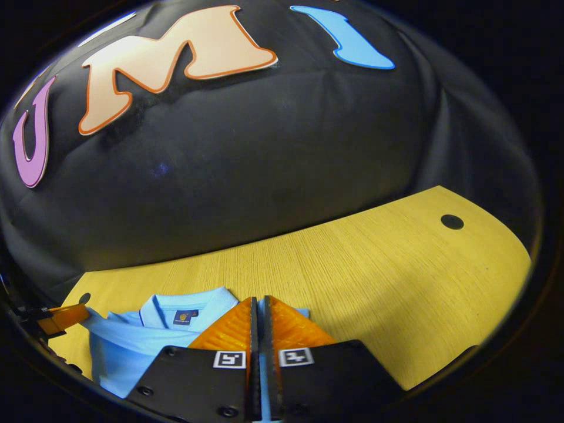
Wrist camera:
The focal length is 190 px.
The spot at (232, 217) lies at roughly 30.3 cm from the camera.
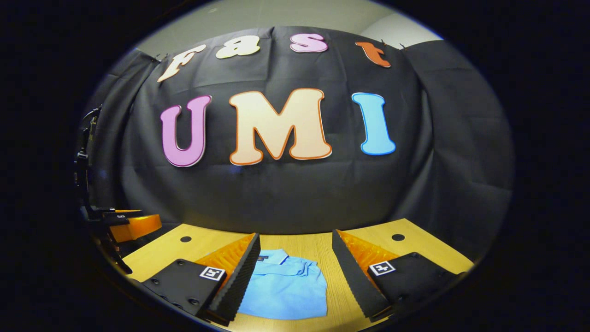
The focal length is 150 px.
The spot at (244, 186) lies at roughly 48.0 cm from the camera.
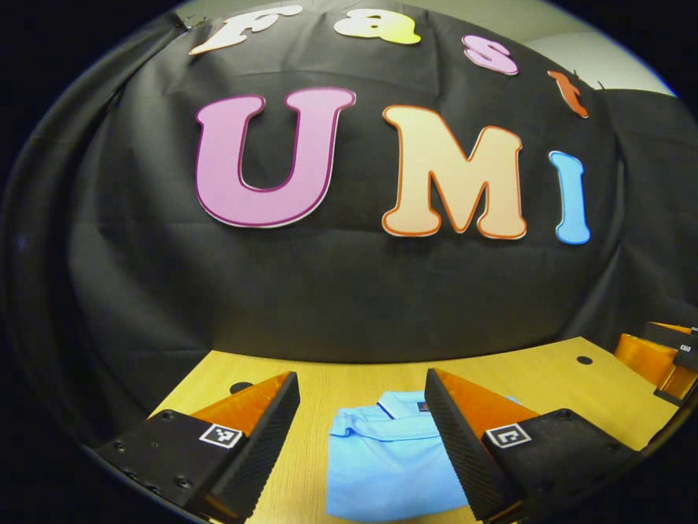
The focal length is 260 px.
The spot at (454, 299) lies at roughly 45.8 cm from the camera.
